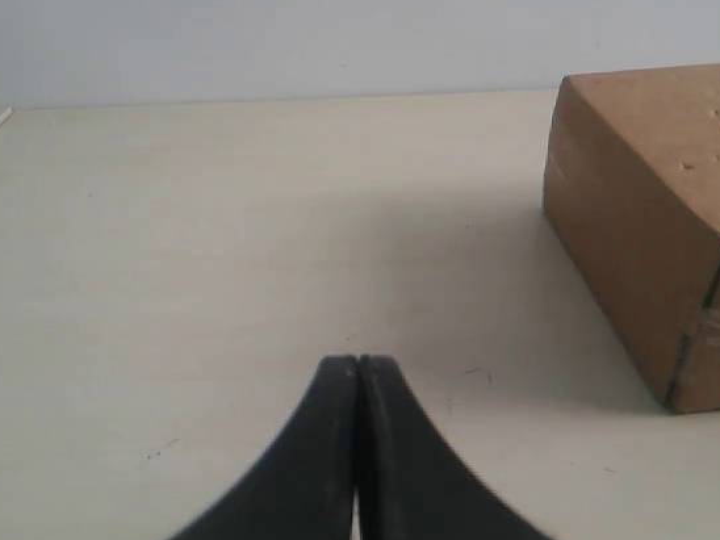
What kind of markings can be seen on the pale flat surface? It has a few small dark specks and scuff marks scattered across it.
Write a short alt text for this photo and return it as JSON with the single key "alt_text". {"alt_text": "A brown, box-shaped object at the right of a mostly bare, pale surface, with dark gripper fingers at the bottom."}
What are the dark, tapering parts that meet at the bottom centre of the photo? Gripper fingers
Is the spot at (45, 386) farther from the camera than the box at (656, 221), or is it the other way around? The spot at (45, 386)
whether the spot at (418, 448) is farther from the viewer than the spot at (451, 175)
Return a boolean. False
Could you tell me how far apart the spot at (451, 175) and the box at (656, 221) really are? 228 mm
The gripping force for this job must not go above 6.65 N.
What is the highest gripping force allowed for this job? The highest gripping force allowed is 6.65 N.
